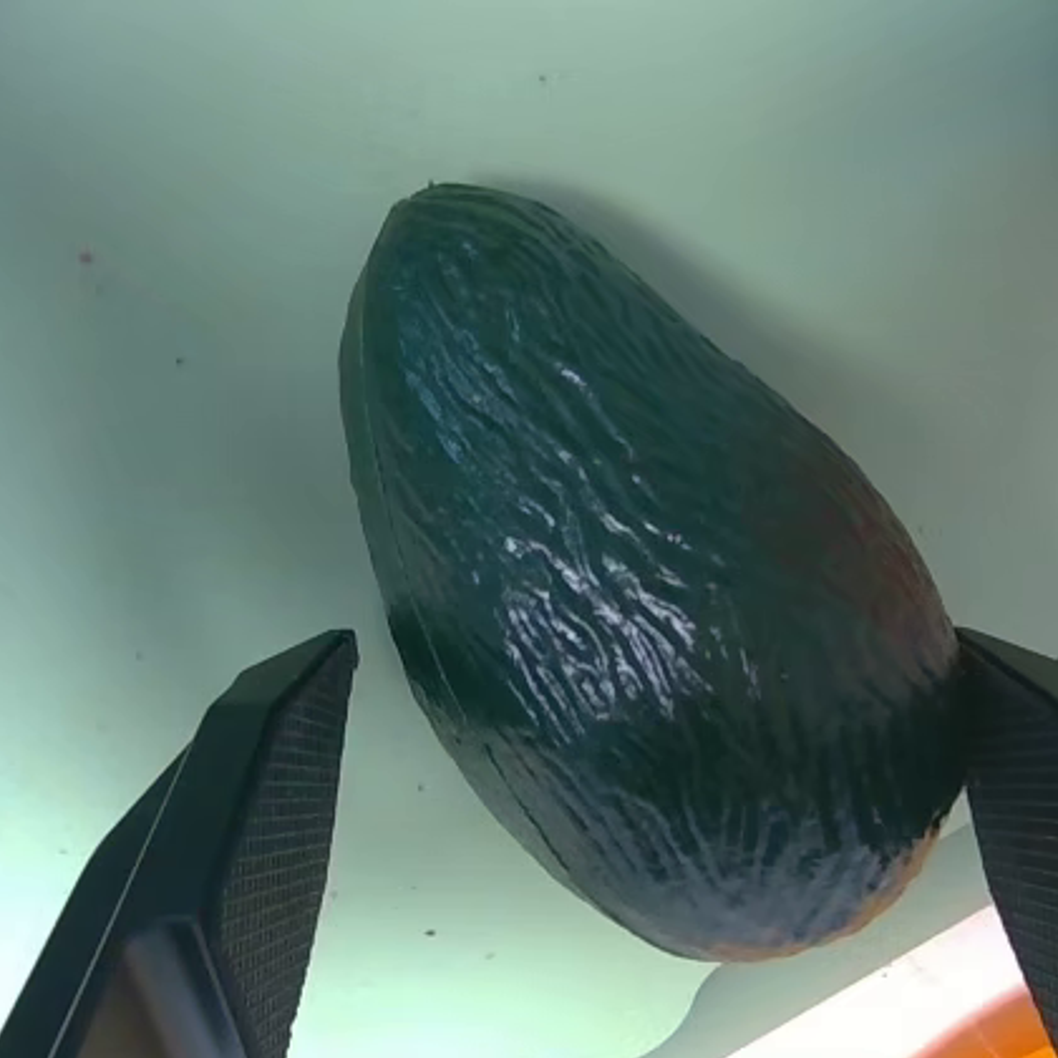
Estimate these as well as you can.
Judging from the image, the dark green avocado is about 8.7 centimeters long.
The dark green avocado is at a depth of 9.7 centimeters.
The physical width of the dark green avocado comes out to 5.4 centimeters.
